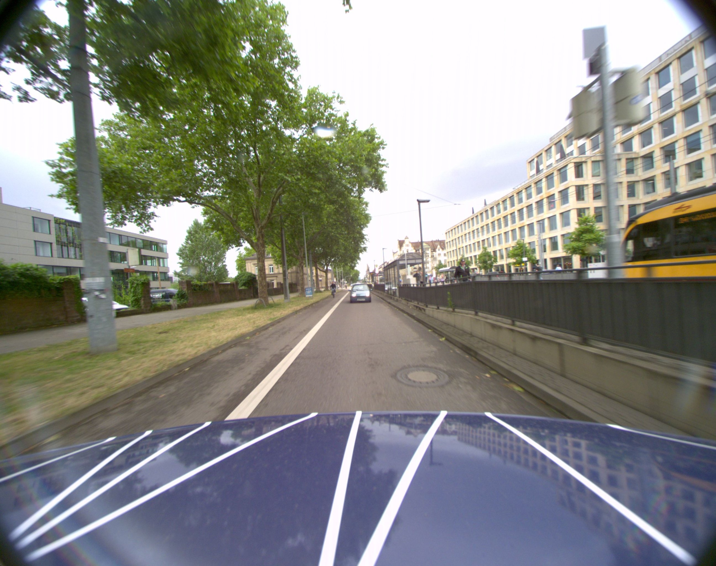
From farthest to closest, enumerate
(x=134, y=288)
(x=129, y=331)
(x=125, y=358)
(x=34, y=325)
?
1. (x=134, y=288)
2. (x=34, y=325)
3. (x=129, y=331)
4. (x=125, y=358)

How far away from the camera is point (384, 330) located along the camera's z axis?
8489 mm

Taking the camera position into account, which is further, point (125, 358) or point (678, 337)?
point (125, 358)

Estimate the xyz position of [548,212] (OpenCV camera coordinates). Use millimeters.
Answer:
(34489, -13465, 45965)

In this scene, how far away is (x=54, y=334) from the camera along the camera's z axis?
10872 mm

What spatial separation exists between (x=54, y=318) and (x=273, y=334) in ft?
43.5

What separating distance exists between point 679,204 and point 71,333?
23.4 meters

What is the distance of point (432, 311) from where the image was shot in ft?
30.1

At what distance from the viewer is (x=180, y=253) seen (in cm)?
4507

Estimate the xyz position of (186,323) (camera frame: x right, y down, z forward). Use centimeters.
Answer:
(-838, 183, 1216)

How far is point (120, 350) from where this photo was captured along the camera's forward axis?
7180 millimetres

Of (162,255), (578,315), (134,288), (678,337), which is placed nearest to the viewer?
(678,337)

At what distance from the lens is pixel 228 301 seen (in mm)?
29752

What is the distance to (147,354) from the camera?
631 centimetres

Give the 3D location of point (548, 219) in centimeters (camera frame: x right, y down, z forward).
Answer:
(3462, -1212, 4612)

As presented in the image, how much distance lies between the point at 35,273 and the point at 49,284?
0.77 m

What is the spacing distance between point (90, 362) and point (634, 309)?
32.8ft

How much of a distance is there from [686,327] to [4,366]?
12.0 m

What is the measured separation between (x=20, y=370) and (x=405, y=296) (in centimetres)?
1366

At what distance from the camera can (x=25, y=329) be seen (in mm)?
11631

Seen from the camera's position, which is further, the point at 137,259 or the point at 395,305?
the point at 137,259

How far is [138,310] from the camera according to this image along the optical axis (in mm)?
17829

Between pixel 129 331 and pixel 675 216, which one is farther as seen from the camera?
pixel 129 331
